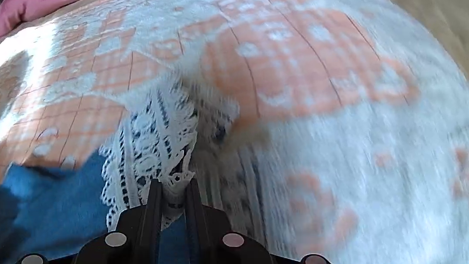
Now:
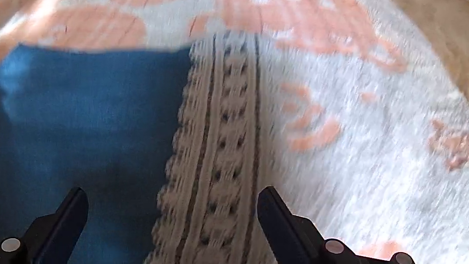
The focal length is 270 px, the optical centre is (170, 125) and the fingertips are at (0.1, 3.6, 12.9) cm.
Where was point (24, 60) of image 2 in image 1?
[25, 182]
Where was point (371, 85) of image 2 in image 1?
[385, 139]
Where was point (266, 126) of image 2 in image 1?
[276, 244]
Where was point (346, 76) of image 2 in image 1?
[356, 138]
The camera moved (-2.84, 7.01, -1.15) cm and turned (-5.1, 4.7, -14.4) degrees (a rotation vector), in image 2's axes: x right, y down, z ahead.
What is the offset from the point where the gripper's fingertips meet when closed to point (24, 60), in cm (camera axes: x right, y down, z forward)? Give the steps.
In image 1: (25, 182)
Lens distortion: too large to triangulate
Depth by eye: about 27.3 cm
Right of the camera: about -16.8 cm
Down from the camera: about -7.5 cm
Offset = (right, down, depth) - fingertips = (-16.8, -7.5, 27.3) - (0.1, 3.6, 12.9) = (-16.9, -11.1, 14.4) cm
Between the fingers? no
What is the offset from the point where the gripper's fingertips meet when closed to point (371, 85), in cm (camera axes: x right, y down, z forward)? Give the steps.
In image 1: (385, 139)
Lens distortion: too large to triangulate
Depth by eye: about 18.2 cm
Right of the camera: about 17.3 cm
Down from the camera: about -3.4 cm
Offset = (right, down, depth) - fingertips = (17.3, -3.4, 18.2) - (0.1, 3.6, 12.9) = (17.2, -7.0, 5.3) cm
Between the fingers? no
